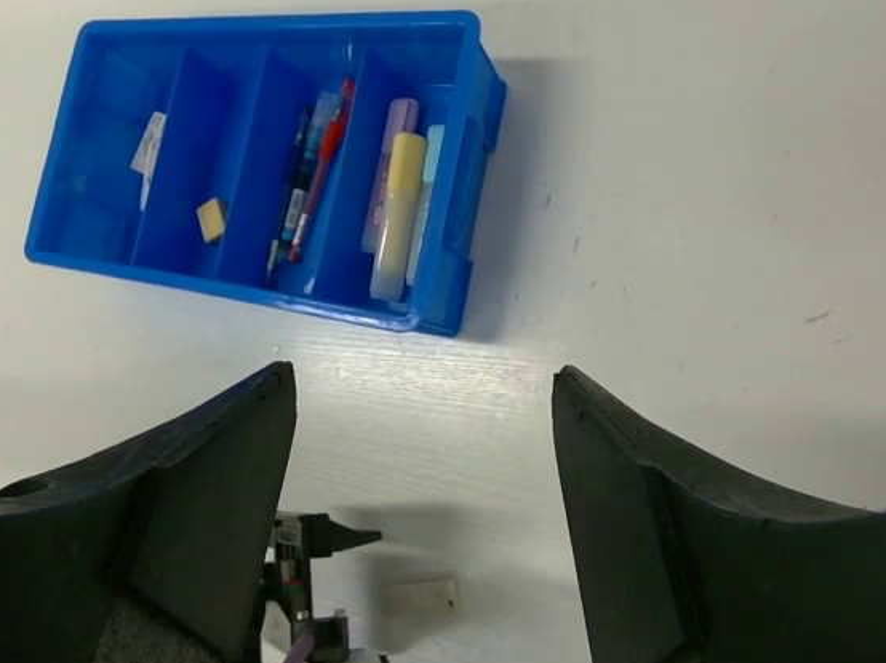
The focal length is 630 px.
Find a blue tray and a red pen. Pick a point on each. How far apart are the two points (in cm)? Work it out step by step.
Blue tray: pixel (231, 80), depth: about 52.9 cm
Red pen: pixel (323, 166), depth: about 48.4 cm
Offset in the image plane: about 12.1 cm
Depth offset = 52.9 - 48.4 = 4.5 cm
Distance = sqrt(offset in the image plane^2 + depth offset^2) = sqrt(12.1^2 + 4.5^2) = 12.9 cm
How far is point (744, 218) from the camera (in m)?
0.383
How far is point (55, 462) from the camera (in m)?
0.553
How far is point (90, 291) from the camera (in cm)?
56.8
